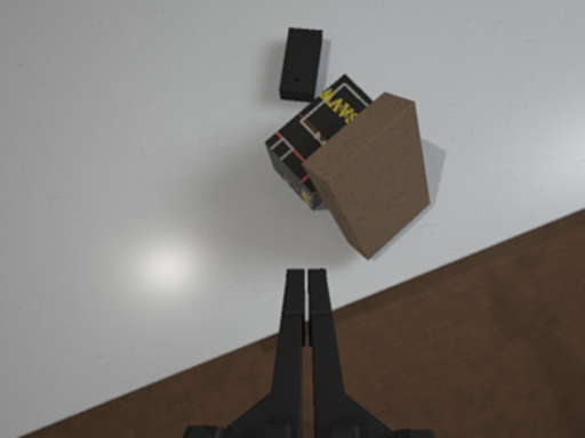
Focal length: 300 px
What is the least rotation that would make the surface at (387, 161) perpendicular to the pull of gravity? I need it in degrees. 56
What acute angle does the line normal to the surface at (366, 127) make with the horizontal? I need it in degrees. 56
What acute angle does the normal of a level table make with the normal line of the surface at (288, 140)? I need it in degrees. 0
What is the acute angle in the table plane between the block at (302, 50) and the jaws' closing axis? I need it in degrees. 82
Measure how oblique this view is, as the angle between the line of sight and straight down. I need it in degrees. 9
